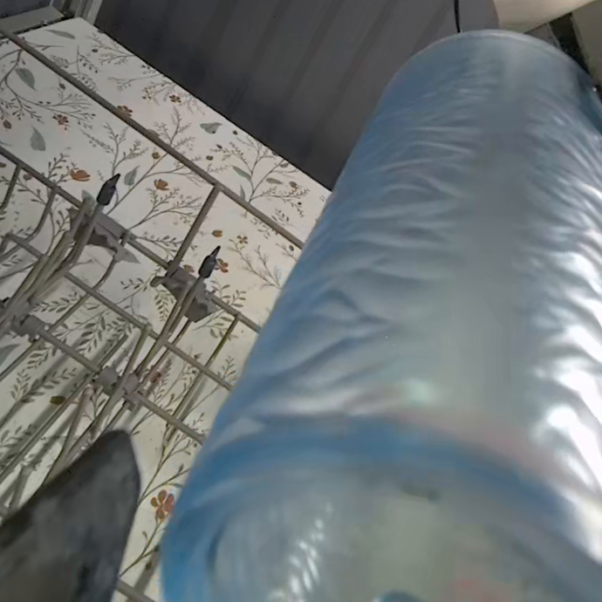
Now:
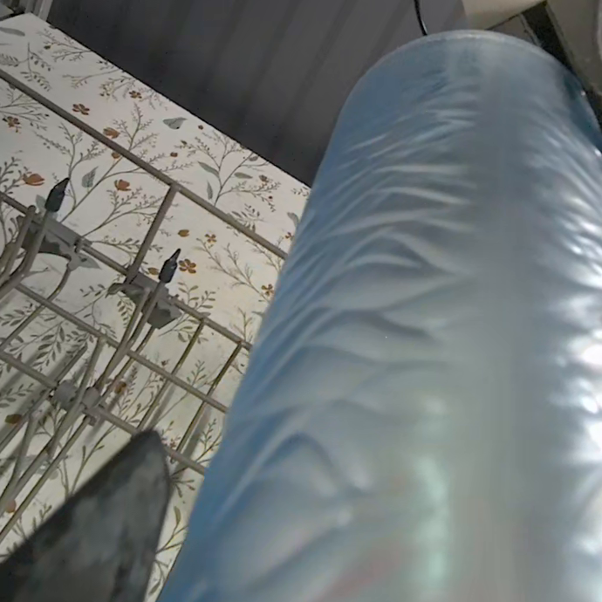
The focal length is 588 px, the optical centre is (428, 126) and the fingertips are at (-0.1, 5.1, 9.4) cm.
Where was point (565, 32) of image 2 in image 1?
[584, 39]
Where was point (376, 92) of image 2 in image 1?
[409, 77]
